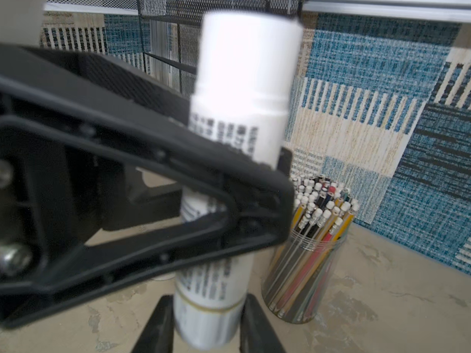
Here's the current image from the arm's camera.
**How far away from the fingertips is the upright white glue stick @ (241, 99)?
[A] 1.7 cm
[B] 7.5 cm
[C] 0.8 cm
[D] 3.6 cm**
B

